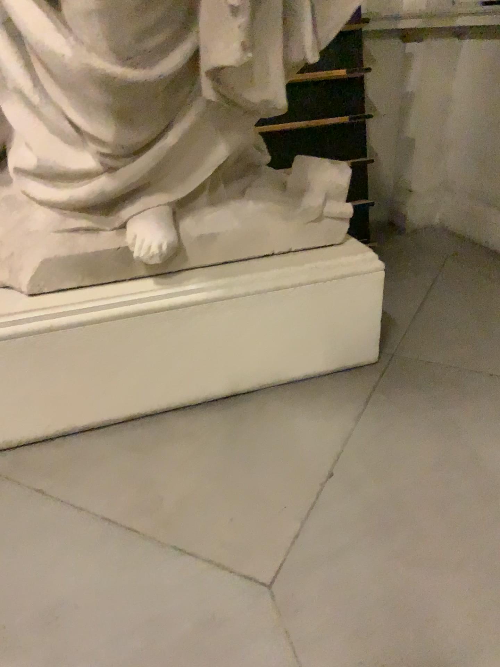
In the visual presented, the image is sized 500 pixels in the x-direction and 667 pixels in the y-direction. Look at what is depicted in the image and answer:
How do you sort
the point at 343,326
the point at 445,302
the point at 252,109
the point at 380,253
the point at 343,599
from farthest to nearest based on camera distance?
the point at 380,253 → the point at 445,302 → the point at 343,326 → the point at 252,109 → the point at 343,599

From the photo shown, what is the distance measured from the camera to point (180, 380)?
2.09 m

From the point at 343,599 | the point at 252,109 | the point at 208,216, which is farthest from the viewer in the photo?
the point at 208,216

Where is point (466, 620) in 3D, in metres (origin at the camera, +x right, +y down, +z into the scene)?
(0.52, 0.70, 1.32)

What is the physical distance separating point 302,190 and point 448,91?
6.07 ft

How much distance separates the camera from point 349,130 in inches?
132

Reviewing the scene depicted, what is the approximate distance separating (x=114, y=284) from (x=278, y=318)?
2.03ft

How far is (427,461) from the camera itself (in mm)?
1807

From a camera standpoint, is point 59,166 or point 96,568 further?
point 59,166

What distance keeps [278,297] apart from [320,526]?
836 millimetres

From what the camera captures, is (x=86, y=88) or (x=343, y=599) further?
(x=86, y=88)

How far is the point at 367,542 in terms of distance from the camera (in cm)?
154

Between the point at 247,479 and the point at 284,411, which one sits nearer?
the point at 247,479

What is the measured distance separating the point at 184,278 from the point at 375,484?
947 mm

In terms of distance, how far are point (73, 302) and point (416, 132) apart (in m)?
2.67

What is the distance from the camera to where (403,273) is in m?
3.18

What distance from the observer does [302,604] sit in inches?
54.2

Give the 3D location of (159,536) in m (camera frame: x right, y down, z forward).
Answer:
(-0.26, 0.60, 1.59)

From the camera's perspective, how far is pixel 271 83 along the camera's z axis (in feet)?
5.16

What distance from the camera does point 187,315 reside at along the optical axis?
198 cm

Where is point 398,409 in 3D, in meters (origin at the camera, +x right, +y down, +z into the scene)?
(0.56, 0.31, 2.06)

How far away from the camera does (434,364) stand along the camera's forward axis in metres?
2.31

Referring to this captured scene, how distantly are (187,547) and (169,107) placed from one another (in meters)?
1.28
